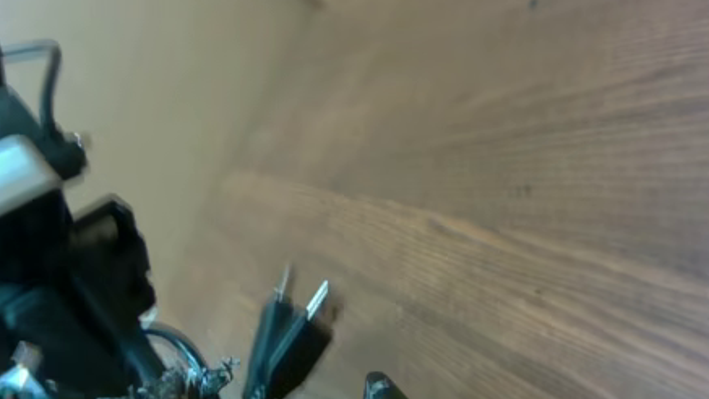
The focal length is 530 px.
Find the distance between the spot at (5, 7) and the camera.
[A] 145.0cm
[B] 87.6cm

B

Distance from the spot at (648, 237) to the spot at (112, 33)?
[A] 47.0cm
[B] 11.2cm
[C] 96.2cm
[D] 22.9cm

C

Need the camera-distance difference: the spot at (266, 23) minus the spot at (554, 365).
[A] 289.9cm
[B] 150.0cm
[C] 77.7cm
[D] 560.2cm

C

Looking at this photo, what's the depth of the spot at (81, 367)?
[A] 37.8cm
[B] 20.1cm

B

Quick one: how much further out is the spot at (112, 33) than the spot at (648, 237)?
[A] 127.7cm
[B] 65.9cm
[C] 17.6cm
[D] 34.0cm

B

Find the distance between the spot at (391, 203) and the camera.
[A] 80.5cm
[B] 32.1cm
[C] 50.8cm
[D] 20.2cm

C

